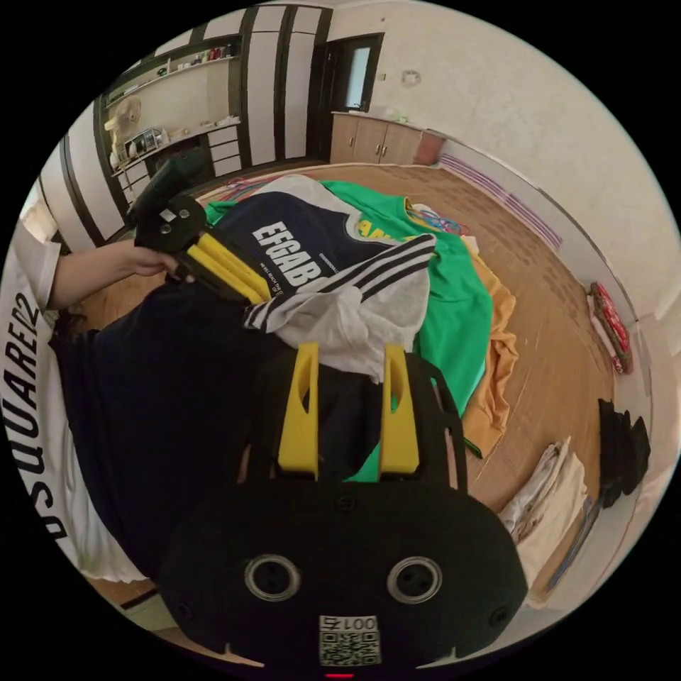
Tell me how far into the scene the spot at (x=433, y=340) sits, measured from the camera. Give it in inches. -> The camera is 11.7 inches from the spot at (x=433, y=340).
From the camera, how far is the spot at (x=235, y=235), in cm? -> 30.3 centimetres.
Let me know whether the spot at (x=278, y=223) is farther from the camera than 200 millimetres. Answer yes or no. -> Yes
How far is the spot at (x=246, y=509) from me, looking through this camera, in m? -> I'd say 0.040 metres.
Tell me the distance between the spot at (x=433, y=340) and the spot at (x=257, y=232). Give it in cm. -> It comes to 36.5 centimetres.
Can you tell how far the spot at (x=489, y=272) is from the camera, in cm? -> I'd say 44.3 centimetres.
